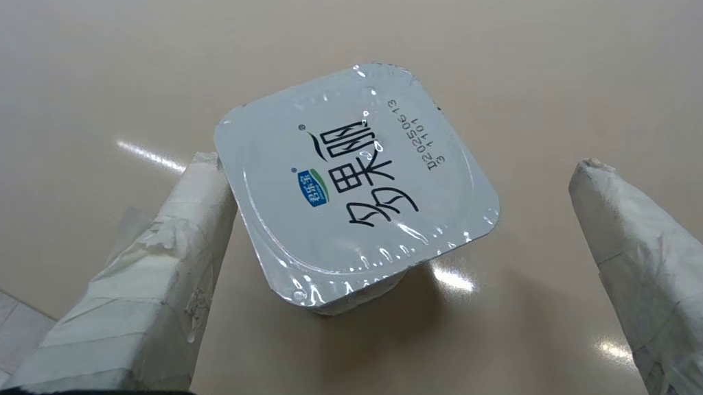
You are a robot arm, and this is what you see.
> Need depth of the point at [667, 156] from the camera.
roughly 17.7 centimetres
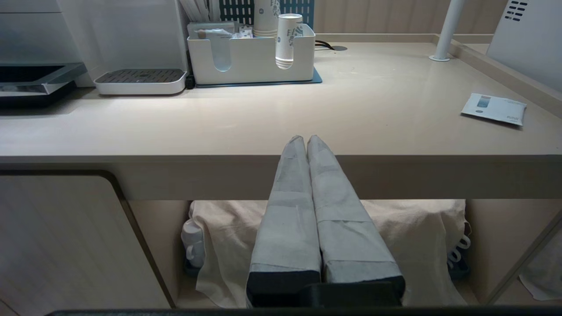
> Need depth of the point at [85, 173] from the camera.
roughly 46.3 centimetres
